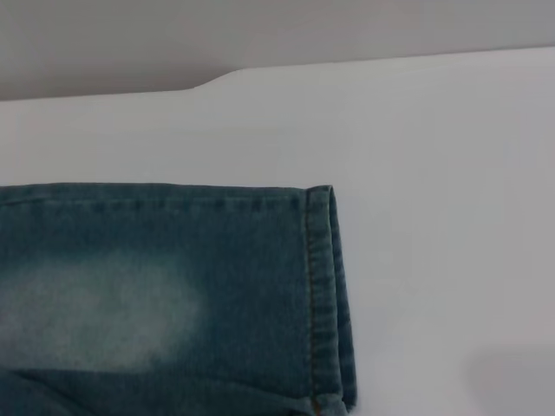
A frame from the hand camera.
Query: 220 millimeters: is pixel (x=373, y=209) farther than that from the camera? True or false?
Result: True.
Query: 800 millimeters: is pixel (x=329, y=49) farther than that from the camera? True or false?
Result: False.
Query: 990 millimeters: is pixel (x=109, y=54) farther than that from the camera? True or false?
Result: False.
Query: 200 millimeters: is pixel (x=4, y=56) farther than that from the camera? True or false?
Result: True.
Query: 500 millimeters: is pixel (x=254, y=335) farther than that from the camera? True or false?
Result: False.
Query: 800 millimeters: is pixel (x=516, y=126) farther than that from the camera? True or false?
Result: False.
